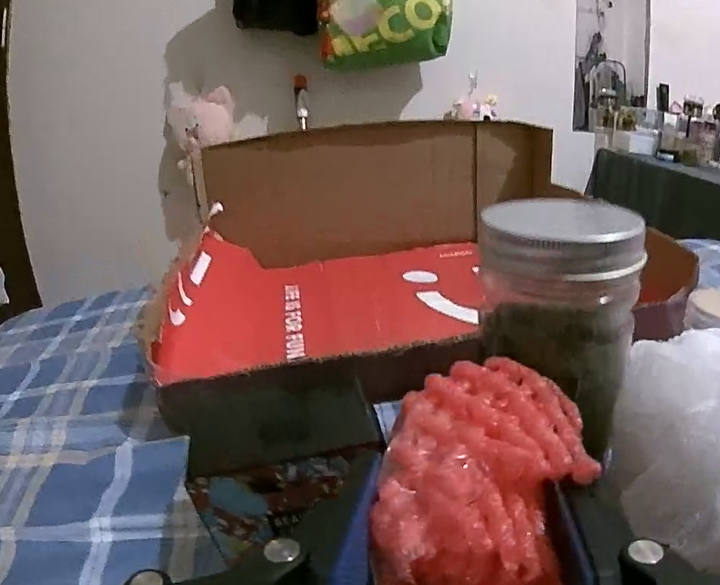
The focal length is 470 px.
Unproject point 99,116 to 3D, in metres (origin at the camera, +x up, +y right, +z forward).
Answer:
(0.523, -0.788, 1.171)

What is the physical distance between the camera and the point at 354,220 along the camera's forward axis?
0.492 m

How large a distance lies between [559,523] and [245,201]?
439mm

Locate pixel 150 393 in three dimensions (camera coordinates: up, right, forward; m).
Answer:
(-0.064, -0.148, 0.299)

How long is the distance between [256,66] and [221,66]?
0.101 meters

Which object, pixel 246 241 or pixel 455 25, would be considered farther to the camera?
pixel 455 25

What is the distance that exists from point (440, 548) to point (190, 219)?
4.498 feet

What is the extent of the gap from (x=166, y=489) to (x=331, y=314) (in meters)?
0.202

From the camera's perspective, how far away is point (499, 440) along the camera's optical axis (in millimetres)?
101

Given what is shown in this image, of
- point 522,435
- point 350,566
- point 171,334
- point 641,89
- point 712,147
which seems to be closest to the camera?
point 350,566

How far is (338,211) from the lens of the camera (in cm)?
48.6

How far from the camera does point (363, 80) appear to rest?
1226mm

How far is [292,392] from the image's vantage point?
172 millimetres

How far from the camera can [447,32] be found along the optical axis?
104.6 centimetres

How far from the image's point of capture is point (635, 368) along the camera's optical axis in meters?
0.139

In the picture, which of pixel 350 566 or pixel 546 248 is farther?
pixel 546 248

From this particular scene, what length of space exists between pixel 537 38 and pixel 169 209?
1187 millimetres

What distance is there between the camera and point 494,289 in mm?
148

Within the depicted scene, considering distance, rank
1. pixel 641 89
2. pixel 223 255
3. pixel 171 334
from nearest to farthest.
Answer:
pixel 171 334, pixel 223 255, pixel 641 89

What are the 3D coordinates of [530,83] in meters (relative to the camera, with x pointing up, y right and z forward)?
(0.646, 0.478, 1.259)

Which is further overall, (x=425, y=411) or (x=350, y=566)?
(x=425, y=411)

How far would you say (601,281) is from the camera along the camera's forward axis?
0.411 feet

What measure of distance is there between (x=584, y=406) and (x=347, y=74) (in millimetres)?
1257
